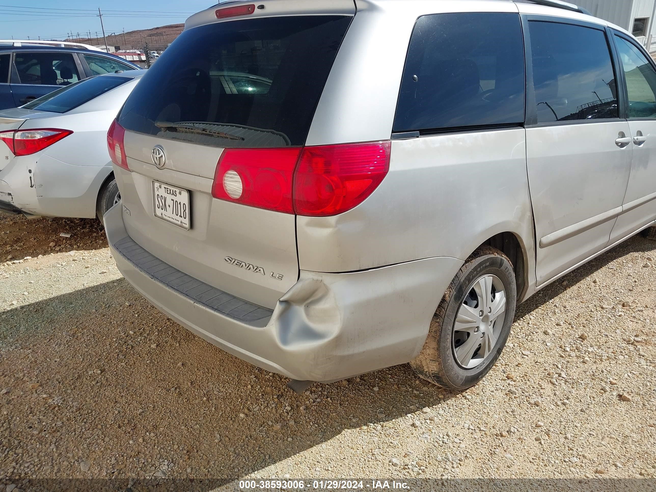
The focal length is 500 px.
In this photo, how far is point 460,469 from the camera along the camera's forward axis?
2.07 metres

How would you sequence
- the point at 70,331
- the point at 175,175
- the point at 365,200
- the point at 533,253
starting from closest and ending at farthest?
the point at 365,200 → the point at 175,175 → the point at 533,253 → the point at 70,331

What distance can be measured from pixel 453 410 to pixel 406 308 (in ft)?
2.51

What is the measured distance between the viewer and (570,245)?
289 centimetres

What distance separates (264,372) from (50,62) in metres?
6.37

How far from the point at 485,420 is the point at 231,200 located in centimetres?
154

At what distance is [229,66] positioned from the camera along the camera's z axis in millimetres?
2109

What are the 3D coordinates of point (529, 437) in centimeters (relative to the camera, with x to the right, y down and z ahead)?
(89, 85, 223)

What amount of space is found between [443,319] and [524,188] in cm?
74

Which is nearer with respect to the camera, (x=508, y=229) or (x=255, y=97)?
(x=255, y=97)

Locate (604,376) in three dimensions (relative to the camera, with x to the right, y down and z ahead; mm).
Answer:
(1443, 681, 2625)

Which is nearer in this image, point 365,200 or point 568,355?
point 365,200

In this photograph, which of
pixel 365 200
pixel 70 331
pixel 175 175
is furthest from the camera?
pixel 70 331

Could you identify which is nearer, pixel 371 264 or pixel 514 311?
pixel 371 264

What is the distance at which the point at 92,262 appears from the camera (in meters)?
4.18

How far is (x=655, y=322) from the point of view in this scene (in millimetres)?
3117

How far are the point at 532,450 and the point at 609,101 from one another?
7.04 feet

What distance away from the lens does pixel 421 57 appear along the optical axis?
1.95m

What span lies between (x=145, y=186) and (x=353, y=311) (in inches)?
47.6

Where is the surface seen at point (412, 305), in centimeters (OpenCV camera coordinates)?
(33, 23, 197)

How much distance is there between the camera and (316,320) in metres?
1.78

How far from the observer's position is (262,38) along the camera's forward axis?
1.99 metres

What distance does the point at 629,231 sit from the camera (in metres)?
3.61
